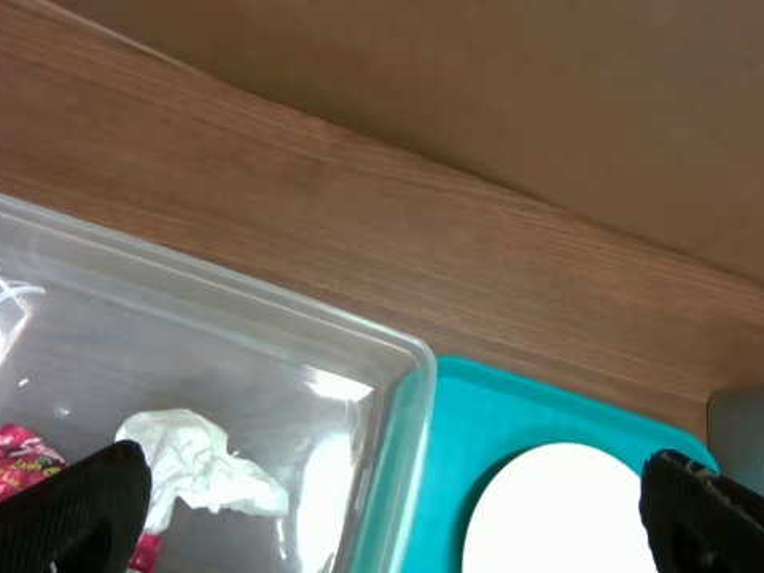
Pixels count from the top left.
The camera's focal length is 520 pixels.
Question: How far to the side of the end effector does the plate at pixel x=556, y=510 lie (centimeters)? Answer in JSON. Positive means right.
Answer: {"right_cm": 12.7}

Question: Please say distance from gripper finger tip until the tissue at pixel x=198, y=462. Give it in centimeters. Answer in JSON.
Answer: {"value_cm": 26.2}

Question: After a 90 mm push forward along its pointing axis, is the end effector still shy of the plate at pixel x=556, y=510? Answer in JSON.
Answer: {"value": true}

